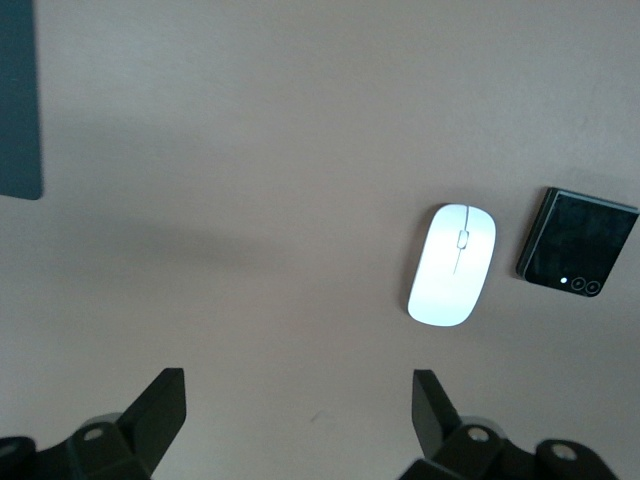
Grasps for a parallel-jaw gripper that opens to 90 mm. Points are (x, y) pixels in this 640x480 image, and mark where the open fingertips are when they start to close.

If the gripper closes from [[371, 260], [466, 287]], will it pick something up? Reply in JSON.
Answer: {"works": false, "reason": "finger_hits_object"}

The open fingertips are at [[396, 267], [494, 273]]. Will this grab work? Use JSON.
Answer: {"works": true}

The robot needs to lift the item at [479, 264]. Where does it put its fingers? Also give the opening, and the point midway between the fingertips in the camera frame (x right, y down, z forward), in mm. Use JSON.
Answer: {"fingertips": [[403, 256], [490, 274]], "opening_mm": 80, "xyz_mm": [110, 19, 345]}

